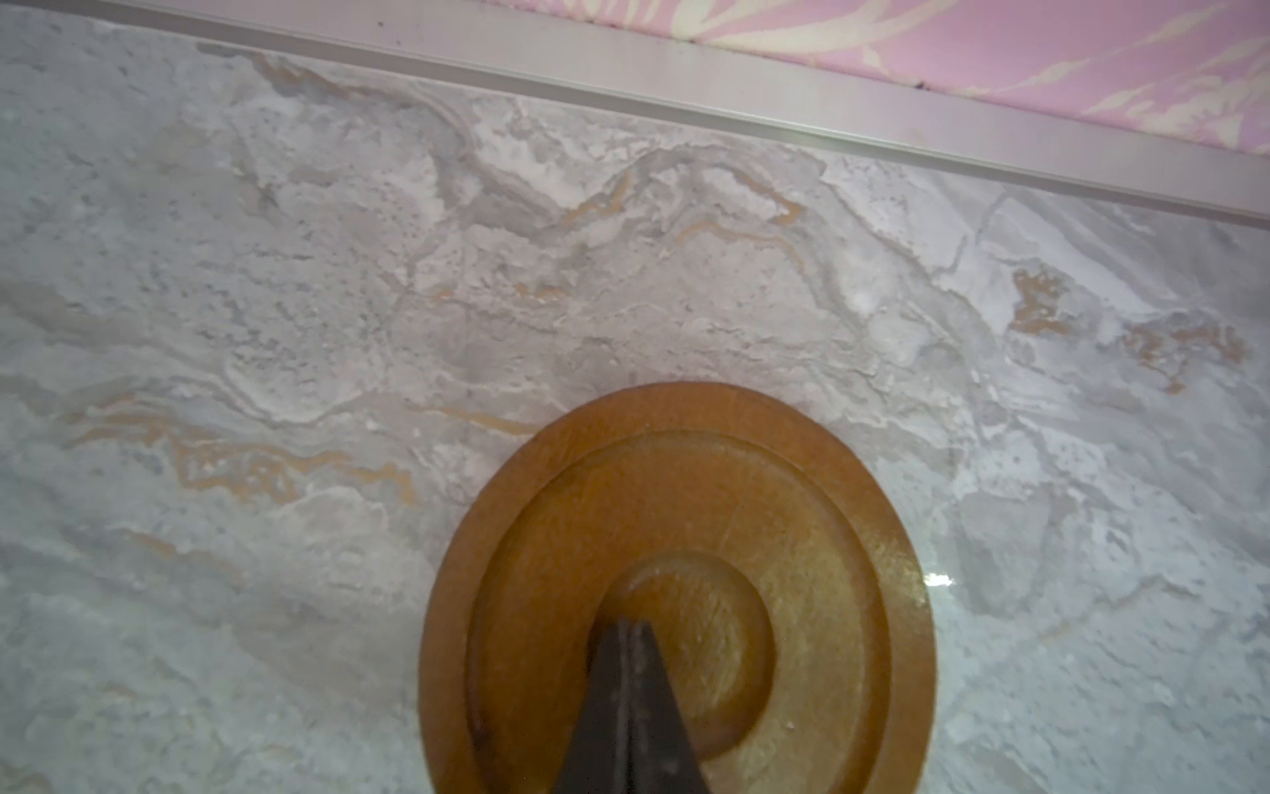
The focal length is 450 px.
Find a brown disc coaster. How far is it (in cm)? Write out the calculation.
Location: (685, 508)
Opposite edges: (434, 588), (925, 588)
Apparent size = 925 - 434 = 491 px
True size ~ 10.5 cm
Distance from the camera = focal length * true size / apparent size = 450 * 10.5 / 491 = 9.6 cm
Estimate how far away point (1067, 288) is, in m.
0.123
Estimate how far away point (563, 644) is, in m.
0.094
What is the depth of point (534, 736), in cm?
9.2
